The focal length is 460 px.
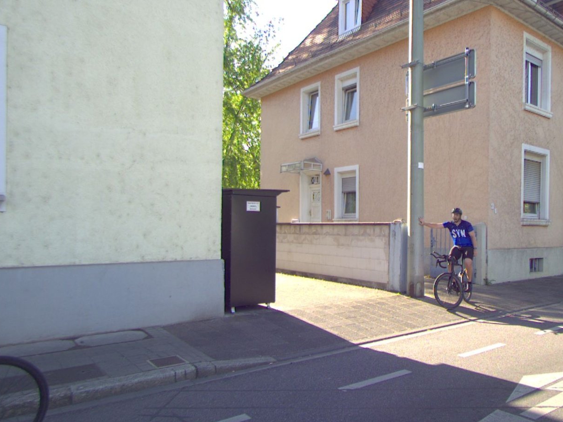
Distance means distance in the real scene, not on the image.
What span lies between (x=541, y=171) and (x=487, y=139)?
10.6 feet

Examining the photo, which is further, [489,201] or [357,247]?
[489,201]

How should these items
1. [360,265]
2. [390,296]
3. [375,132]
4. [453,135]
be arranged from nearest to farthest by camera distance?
[390,296] < [360,265] < [453,135] < [375,132]

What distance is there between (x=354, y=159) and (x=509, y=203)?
5.63 meters

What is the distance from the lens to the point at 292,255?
43.0 ft

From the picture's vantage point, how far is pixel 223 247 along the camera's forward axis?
785cm

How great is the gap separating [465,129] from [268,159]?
10.3 metres

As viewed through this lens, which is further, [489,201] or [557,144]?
[557,144]

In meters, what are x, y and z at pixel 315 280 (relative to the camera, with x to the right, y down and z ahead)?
(0.86, 1.66, 11.44)

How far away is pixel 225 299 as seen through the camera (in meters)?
7.40

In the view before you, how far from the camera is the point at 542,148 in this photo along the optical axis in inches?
517

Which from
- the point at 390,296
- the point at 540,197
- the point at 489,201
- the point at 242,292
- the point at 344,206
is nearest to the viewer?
the point at 242,292

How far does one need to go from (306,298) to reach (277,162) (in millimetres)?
12094

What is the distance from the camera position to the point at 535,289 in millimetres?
10598

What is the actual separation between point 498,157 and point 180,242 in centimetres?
886

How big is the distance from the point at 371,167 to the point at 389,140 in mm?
1126

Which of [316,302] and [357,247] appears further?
[357,247]

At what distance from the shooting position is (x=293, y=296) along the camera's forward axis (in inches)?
354

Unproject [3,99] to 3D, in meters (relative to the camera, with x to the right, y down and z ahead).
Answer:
(-3.23, -1.25, 5.88)

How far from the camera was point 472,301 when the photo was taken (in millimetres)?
8875

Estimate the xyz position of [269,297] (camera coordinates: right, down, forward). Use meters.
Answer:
(-0.19, 1.41, 7.86)

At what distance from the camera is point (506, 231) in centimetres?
1196

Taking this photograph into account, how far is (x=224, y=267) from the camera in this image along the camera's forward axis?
733 cm
